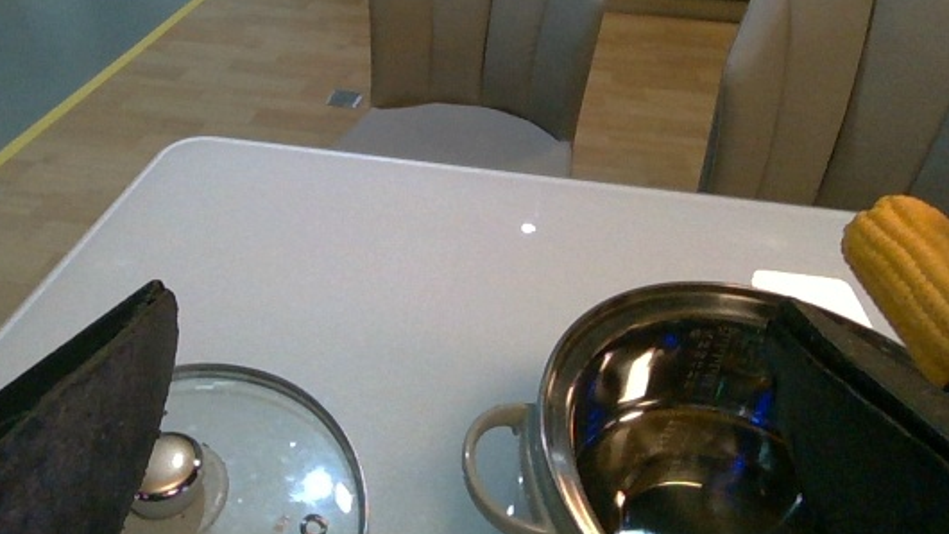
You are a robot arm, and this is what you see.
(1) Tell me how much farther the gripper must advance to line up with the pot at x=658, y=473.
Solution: ~198 millimeters.
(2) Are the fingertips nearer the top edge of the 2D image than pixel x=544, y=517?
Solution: Yes.
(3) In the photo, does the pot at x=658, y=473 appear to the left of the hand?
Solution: No.
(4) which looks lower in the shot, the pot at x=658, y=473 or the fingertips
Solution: The pot at x=658, y=473.
